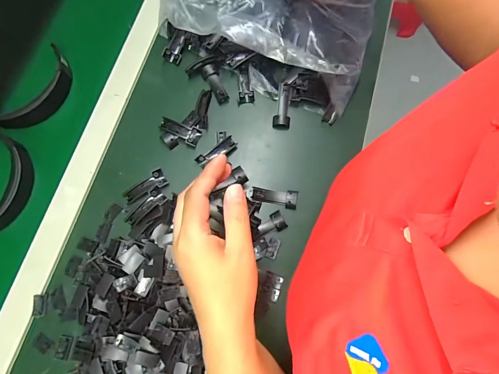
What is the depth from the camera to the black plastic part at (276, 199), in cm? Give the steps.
Opposite edges: (249, 192), (297, 199)
Physical span parallel to the image plane ≈ 6.5 cm
Apparent span = √((297 - 249)² + (199 - 192)²) = 49 px
Focal length ≈ 310 px
Distance from the camera = focal length × physical span / apparent span = 310 × 6.5 / 49 = 41.1 cm
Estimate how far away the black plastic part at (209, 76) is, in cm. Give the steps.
Opposite edges: (189, 65), (228, 101)
Physical span parallel to the image plane ≈ 7.9 cm
Apparent span = √((228 - 189)² + (101 - 65)²) = 53 px
Distance from the camera = focal length × physical span / apparent span = 310 × 7.9 / 53 = 46.2 cm
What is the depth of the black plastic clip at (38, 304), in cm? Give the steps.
Opposite edges: (40, 294), (38, 317)
Physical span parallel to the image plane ≈ 2.8 cm
Apparent span = √((40 - 38)² + (317 - 294)²) = 23 px
Distance from the camera = focal length × physical span / apparent span = 310 × 2.8 / 23 = 37.7 cm
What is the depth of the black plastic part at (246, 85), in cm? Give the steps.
Opposite edges: (246, 69), (246, 104)
Physical span parallel to the image plane ≈ 5.1 cm
Apparent span = 104 - 69 = 35 px
Distance from the camera = focal length × physical span / apparent span = 310 × 5.1 / 35 = 45.2 cm
